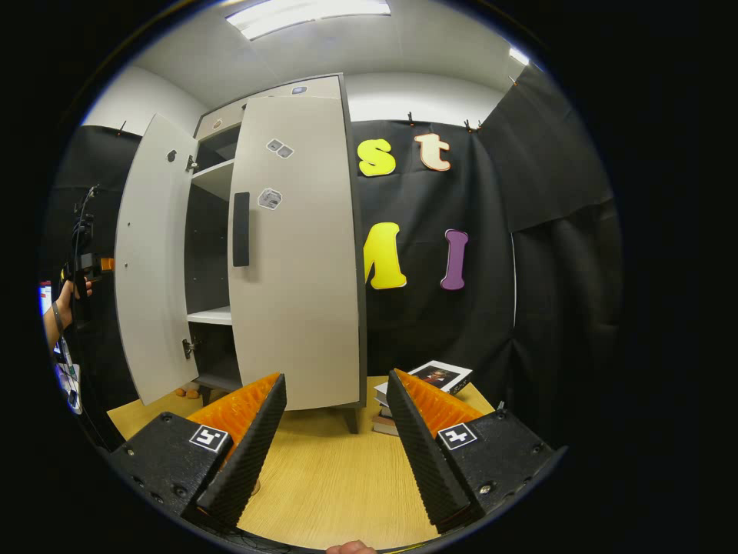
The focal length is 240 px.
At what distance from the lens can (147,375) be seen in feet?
0.98

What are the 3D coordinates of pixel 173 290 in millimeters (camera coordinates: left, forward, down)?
(515, 453, 28)

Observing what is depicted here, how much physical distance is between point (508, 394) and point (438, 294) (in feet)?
2.84

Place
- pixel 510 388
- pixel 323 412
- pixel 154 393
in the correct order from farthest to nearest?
pixel 510 388 → pixel 323 412 → pixel 154 393

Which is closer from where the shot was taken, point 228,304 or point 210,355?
point 210,355

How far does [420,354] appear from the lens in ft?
3.43

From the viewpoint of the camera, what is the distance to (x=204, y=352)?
21.93 inches

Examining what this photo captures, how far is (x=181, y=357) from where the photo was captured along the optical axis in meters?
0.44

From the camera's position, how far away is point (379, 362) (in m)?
1.02

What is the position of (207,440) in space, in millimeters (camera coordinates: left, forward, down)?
(57, 47, 69)

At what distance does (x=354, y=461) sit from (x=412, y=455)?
47.2cm

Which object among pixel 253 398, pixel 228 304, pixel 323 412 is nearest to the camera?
pixel 253 398

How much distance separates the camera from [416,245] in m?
1.04

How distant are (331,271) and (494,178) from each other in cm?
125.6

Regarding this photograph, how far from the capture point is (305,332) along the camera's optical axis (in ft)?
1.32

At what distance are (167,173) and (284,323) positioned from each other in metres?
0.59

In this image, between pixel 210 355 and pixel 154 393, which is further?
pixel 210 355

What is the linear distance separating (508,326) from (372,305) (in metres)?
0.79

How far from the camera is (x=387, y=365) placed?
1.02 metres

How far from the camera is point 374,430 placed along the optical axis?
492mm

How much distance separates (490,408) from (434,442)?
0.68 metres

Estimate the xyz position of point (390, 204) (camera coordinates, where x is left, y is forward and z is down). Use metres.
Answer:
(-0.108, 1.031, -0.382)

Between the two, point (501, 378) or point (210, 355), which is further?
point (501, 378)
